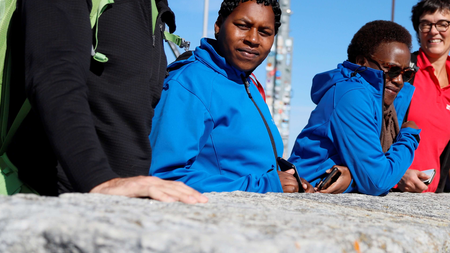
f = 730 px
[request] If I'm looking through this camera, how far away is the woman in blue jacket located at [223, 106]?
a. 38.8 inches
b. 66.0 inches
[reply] b
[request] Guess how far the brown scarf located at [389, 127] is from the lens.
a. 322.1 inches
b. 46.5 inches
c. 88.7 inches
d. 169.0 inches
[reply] c
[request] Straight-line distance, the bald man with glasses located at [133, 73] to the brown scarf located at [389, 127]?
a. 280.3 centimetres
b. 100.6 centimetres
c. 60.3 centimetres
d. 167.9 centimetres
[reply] b
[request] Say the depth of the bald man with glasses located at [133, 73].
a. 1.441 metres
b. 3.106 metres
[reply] a
